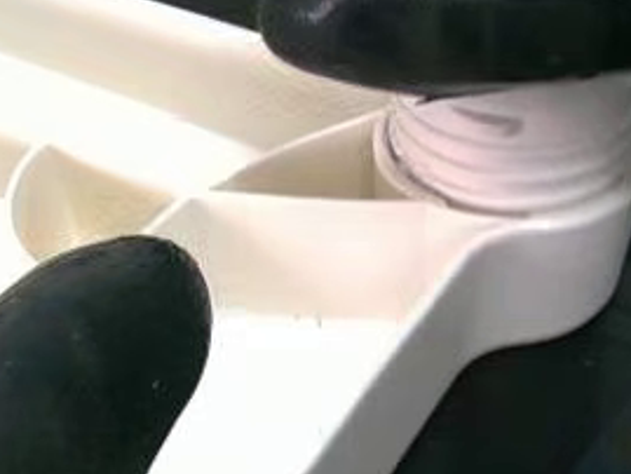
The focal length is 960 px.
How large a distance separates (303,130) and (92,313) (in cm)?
11.5

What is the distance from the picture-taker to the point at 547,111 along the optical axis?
147mm

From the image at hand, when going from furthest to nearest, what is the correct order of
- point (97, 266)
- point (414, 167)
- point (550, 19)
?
point (414, 167)
point (550, 19)
point (97, 266)

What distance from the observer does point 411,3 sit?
0.123m

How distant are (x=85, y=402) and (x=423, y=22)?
71 mm

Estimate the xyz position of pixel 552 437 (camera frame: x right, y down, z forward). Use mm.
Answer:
(45, 38, 176)

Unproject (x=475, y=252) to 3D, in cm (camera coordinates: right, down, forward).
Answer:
(2.8, 0.3, 16.2)

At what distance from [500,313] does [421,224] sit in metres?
0.026

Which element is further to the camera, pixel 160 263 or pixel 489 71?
pixel 489 71

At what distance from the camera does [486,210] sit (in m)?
0.165

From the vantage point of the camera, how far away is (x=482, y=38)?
0.403ft

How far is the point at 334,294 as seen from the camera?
17.9 cm

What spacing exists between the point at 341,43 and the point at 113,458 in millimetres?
71

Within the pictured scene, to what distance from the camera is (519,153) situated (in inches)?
6.11

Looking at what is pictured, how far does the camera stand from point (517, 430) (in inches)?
7.05

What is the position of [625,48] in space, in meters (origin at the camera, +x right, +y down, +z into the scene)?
(0.041, -0.025, 0.123)

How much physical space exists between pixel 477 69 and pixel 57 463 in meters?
0.080

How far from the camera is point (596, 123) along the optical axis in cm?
15.0

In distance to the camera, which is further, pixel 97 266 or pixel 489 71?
pixel 489 71

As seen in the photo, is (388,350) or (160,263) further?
(388,350)

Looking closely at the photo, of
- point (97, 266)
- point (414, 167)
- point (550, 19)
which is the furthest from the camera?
point (414, 167)

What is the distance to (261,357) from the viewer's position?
176 mm
